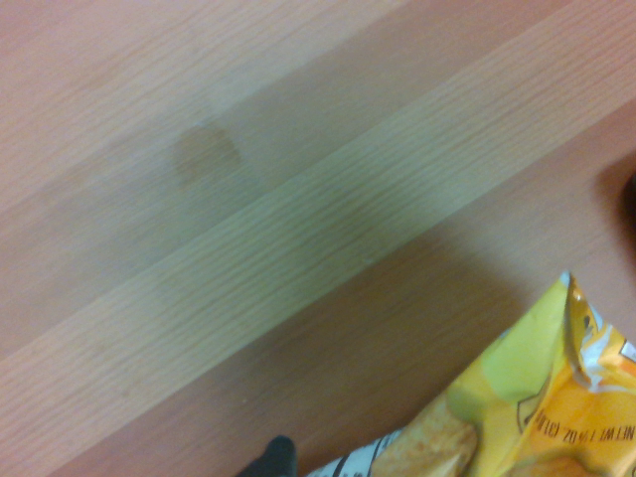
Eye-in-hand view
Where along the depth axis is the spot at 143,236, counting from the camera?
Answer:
approx. 0.237 meters
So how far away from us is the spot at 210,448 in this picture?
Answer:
approx. 0.243 meters
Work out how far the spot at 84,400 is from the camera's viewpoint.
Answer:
approx. 0.237 meters
